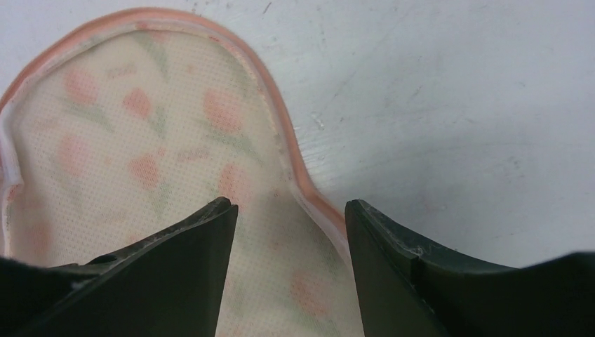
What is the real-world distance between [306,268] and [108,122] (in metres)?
0.160

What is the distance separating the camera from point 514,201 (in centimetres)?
16.2

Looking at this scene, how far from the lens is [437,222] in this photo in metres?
0.168

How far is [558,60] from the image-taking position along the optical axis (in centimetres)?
16.0

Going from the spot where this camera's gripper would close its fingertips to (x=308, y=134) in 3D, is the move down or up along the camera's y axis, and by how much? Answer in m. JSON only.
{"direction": "up", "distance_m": 0.038}

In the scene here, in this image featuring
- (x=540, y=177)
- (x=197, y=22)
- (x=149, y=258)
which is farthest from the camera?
(x=197, y=22)

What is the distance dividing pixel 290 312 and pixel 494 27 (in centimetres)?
19.9

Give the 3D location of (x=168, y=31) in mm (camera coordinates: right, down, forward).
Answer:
(-82, -88, 195)

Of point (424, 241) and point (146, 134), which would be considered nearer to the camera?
point (424, 241)

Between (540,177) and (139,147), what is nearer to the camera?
(540,177)

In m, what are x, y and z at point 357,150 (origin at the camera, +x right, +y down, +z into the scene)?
(0.036, -0.010, 0.176)

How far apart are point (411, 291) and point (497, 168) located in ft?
0.433

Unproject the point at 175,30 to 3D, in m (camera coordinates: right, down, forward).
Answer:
(-0.077, -0.088, 0.194)

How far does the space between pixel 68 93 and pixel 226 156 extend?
0.122 metres

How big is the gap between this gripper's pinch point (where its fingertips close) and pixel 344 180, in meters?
0.043

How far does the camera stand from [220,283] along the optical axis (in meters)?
0.121

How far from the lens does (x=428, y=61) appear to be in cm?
17.0

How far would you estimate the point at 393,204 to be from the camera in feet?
0.565

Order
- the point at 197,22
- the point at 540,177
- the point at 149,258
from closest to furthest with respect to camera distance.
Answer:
the point at 149,258 < the point at 540,177 < the point at 197,22

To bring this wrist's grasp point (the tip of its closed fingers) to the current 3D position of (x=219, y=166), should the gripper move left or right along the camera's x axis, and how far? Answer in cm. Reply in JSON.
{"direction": "left", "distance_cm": 4.4}

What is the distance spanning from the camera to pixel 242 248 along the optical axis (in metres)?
0.185

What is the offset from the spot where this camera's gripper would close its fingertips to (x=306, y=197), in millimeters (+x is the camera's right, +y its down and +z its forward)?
(9, -1, 30)

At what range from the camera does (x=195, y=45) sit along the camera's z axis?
0.630 ft

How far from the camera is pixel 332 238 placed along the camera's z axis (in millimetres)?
177

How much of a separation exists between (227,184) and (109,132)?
0.089m

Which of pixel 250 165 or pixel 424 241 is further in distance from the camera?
pixel 250 165

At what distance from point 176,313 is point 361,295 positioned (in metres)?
0.069
